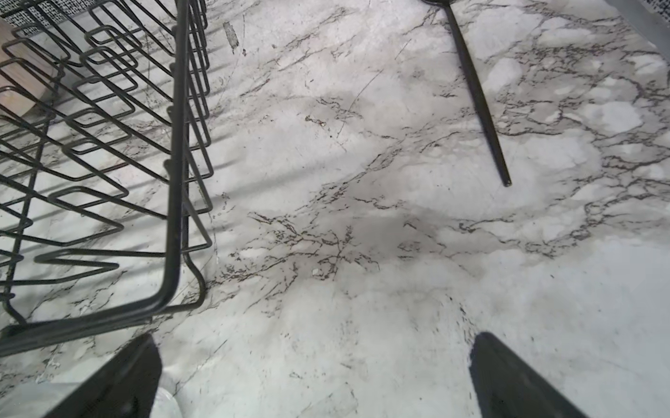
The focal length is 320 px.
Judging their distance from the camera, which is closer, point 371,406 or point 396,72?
point 371,406

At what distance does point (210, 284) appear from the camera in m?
0.227

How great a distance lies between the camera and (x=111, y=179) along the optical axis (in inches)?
10.82

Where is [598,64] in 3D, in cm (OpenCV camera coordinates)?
(18.3, -9.5, 22.5)

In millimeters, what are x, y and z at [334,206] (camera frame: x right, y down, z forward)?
(-1, -3, 228)

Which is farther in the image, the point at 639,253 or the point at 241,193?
the point at 241,193

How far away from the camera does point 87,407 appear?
0.226 feet

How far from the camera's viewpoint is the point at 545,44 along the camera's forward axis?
9.35 inches

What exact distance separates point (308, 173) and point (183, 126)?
0.394 ft

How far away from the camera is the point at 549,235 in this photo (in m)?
0.198

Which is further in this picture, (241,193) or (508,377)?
(241,193)

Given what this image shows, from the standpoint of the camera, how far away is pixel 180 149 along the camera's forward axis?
12.3 centimetres

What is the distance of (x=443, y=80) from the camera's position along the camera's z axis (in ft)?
0.798

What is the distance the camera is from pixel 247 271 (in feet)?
0.739

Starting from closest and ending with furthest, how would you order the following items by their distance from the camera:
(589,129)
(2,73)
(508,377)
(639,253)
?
(508,377) → (639,253) → (589,129) → (2,73)

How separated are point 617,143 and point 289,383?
24.4 centimetres

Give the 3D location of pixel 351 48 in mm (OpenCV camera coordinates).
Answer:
(14, -132, 270)

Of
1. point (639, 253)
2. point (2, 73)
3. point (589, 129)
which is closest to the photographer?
point (639, 253)

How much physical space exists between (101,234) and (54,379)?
9.8 cm

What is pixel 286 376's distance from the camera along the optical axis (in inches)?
7.90

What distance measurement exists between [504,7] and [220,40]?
10.24 inches

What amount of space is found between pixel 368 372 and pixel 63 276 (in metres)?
0.250

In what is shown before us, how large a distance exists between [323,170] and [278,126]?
57mm
